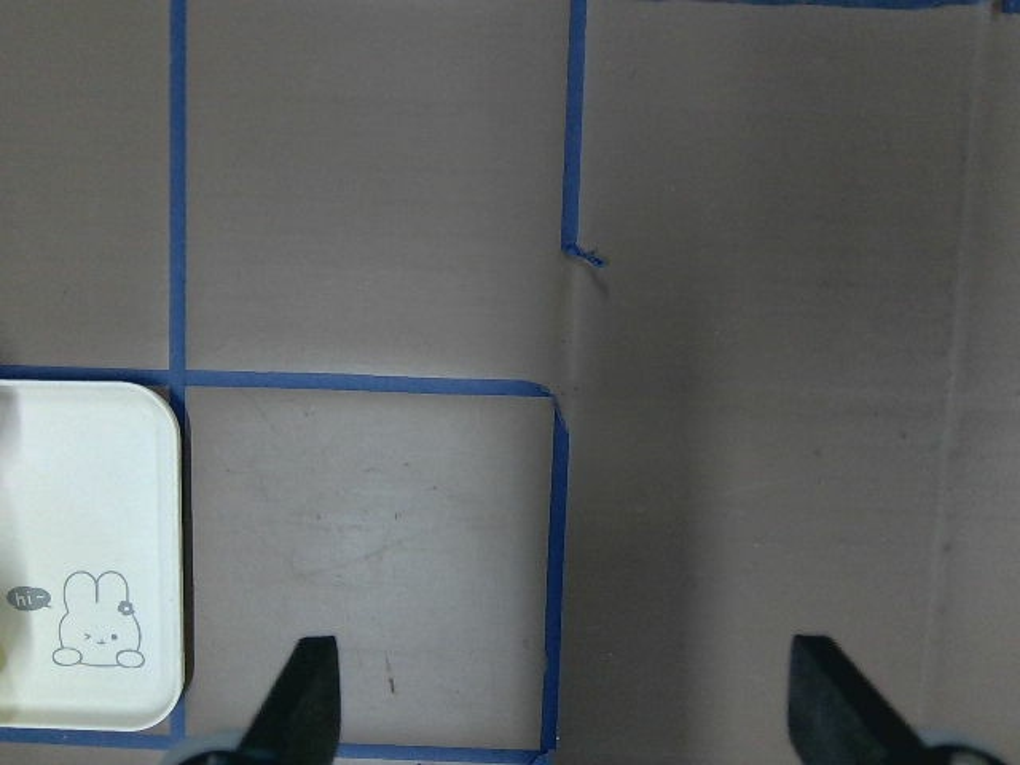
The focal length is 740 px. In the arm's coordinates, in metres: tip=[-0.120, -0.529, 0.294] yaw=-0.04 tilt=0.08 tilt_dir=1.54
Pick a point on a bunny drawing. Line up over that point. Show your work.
Bunny drawing: at (101, 633)
Going straight down, the gripper lands at: (539, 462)
Offset right in the picture ~ -0.284 m
Offset up in the picture ~ -0.104 m
Picture right, in the arm's axes = (cos(yaw), sin(yaw)) = (cos(-0.04), sin(-0.04)) = (0.999, -0.040)
Picture up, in the arm's axes = (-sin(yaw), cos(yaw)) = (0.040, 0.999)
Move = offset right * picture right + offset up * picture up = -0.284 * (0.999, -0.040) + (-0.104) * (0.040, 0.999) = (-0.288, -0.093) m
New position = tip + move = (-0.120, -0.529) + (-0.288, -0.093) = (-0.408, -0.622) m
Distance to move = sqrt((-0.288)**2 + (-0.093)**2) = 0.303 m
Lined up before the move (within 0.02 m)? 0.303 >= 0.02, so no
